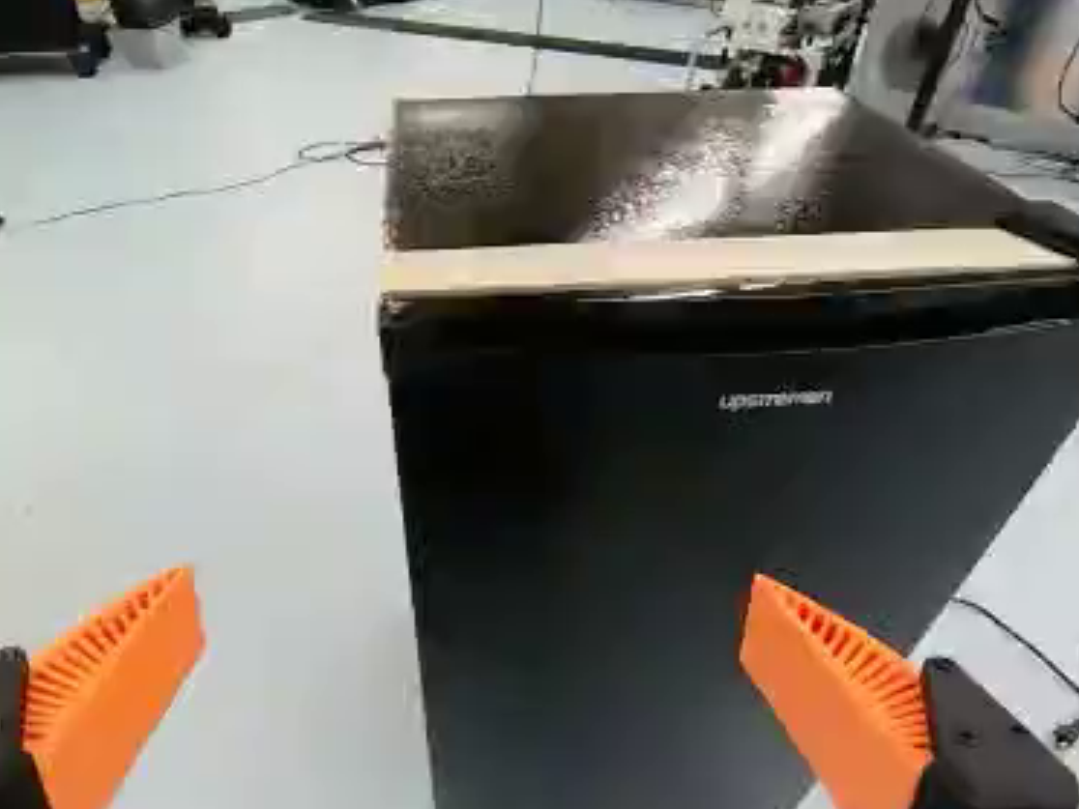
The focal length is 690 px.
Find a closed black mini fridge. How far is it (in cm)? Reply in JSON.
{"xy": [654, 552], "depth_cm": 51.8}
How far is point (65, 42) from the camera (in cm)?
392.9
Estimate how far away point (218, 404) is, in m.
1.632
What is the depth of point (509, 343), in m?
0.397
